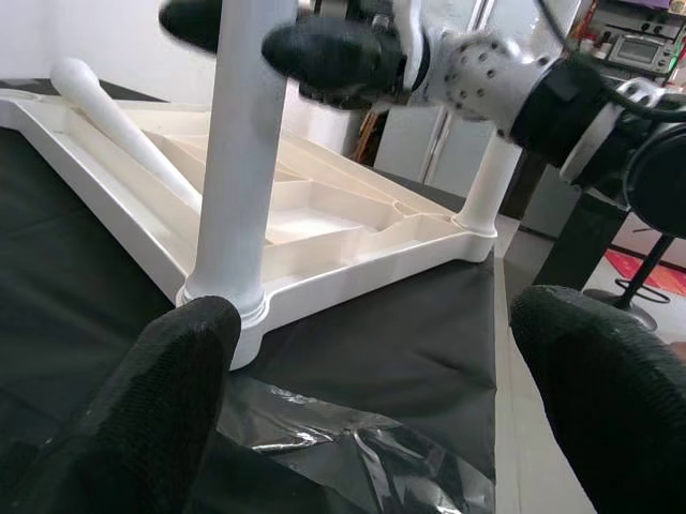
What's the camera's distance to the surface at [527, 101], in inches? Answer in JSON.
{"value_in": 10.4}
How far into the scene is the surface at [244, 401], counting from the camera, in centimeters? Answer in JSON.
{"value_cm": 25.5}
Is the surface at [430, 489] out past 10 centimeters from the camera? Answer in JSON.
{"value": true}
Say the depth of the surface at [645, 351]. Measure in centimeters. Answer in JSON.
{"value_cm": 6.8}
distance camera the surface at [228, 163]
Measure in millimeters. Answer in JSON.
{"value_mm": 229}
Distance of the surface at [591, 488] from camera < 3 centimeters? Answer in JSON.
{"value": false}
